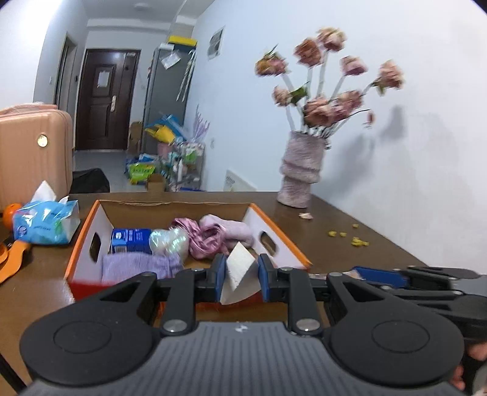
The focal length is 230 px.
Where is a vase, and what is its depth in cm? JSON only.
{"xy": [300, 169], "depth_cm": 67.2}
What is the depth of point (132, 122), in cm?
396.0
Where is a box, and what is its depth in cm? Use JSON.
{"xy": [107, 215], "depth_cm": 38.8}
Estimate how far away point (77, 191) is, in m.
0.944
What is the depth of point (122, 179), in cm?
267.7
